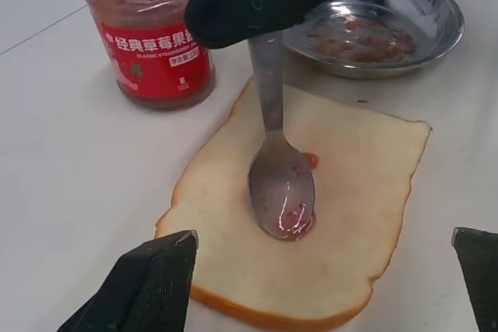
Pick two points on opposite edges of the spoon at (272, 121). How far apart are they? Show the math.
Physical span ≈ 8.2 cm
Edge pixels: (260, 37), (289, 240)
Apparent span = √((289 - 260)² + (240 - 37)²) = 205 px
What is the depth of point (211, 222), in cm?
17.0
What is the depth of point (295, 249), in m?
0.165
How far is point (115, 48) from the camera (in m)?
0.197
